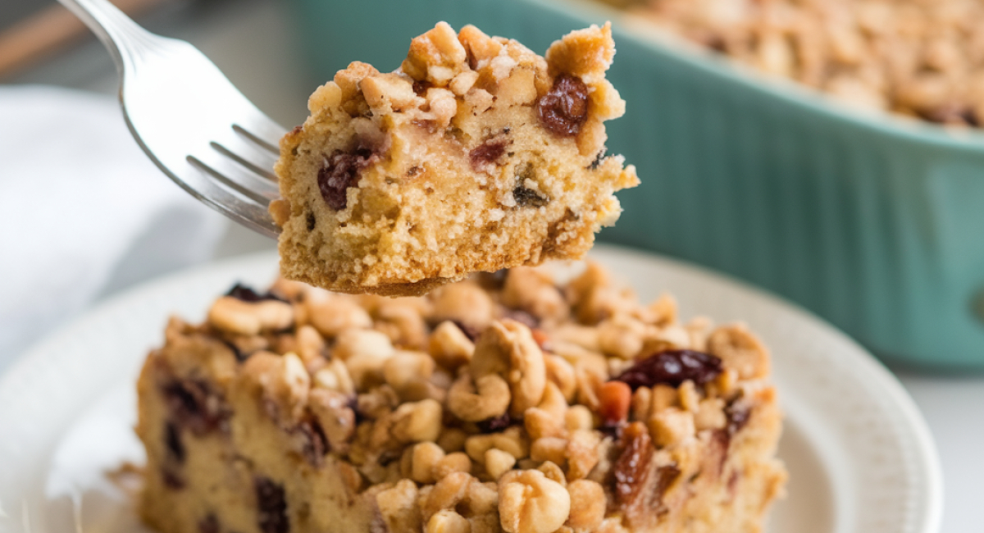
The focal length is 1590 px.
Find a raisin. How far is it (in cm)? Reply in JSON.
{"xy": [672, 369], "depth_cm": 26.2}
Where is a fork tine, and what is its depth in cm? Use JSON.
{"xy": [226, 200], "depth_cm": 24.4}
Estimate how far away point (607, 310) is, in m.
0.29
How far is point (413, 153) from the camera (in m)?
0.22
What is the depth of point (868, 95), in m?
0.35
